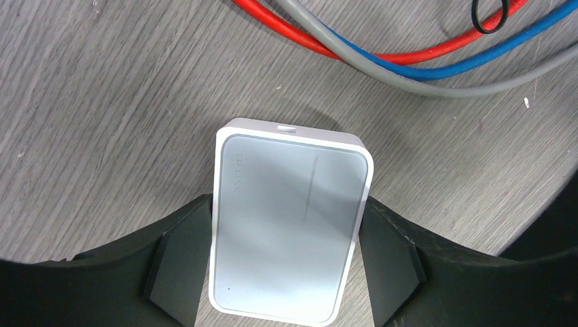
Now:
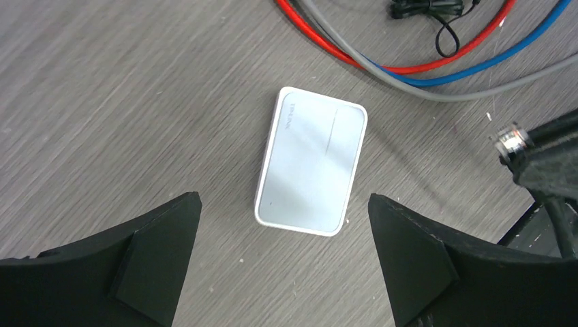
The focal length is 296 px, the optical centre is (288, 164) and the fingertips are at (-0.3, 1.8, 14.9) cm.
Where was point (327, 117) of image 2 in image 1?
[301, 167]
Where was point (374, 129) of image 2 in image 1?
[374, 147]
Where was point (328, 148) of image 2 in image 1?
[308, 211]
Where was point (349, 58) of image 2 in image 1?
[331, 53]
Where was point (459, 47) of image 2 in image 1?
[504, 8]
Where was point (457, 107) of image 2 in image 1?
[485, 99]
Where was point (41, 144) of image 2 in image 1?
out of view
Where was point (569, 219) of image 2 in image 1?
out of view
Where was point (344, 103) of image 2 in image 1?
[328, 146]
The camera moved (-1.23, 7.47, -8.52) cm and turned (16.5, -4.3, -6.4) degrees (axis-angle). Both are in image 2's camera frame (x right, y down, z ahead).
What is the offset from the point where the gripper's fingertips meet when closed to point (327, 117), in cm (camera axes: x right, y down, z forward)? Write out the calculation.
Match in image 1: (301, 167)
Lens distortion: small
Corrected for the turn = (301, 167) rotated by (-16.5, 4.3, 6.4) degrees = (319, 258)
Disparity in y = 258 - 117 = 141 px
Pixels from centre = 258 - 164 = 94 px
Depth = (focal length * move down - pixels from centre * move ahead) / disparity = (296 * 7.47 - 94 * (-8.52)) / 141 = (2211.12 - (-800.88)) / 141 = 3012 / 141 = 21.4 cm
Right of the camera = (x - centre x) * depth / focal length = (327 - 288) * 21.4 / 296 = 2.8 cm
Down from the camera = (y - centre y) * depth / focal length = (117 - 164) * 21.4 / 296 = -3.4 cm
From the fingertips = (right, down, depth) - fingertips = (2.8, -3.4, 21.4) - (-0.3, 1.8, 14.9) = (3.1, -5.2, 6.5) cm
Between the fingers? no
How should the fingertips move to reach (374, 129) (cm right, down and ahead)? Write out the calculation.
Match in image 1: (374, 147)
Lens distortion: small
Corrected for the turn = (374, 147) rotated by (-16.5, 4.3, 6.4) degrees = (398, 246)
Disparity in y = 246 - 129 = 117 px
Pixels from centre = 246 - 164 = 82 px
Depth = (focal length * move down - pixels from centre * move ahead) / disparity = (296 * 7.47 - 82 * (-8.52)) / 117 = (2211.12 - (-698.64)) / 117 = 2909.76 / 117 = 24.9 cm
Right of the camera = (x - centre x) * depth / focal length = (374 - 288) * 24.9 / 296 = 7.2 cm
Down from the camera = (y - centre y) * depth / focal length = (129 - 164) * 24.9 / 296 = -2.9 cm
From the fingertips = (right, down, depth) - fingertips = (7.2, -2.9, 24.9) - (-0.3, 1.8, 14.9) = (7.5, -4.7, 10.0) cm
Between the fingers? no
